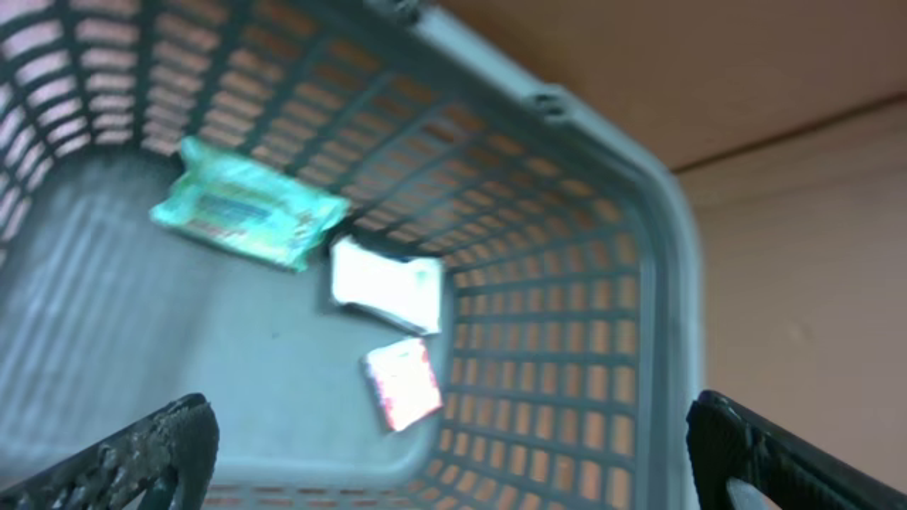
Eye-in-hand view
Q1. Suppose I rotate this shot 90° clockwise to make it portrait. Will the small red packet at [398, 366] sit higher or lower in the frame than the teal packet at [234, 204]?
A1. Lower.

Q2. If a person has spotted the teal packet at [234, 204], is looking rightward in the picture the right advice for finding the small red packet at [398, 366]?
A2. Yes.

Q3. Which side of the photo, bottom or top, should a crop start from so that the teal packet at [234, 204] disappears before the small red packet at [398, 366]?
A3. Top.

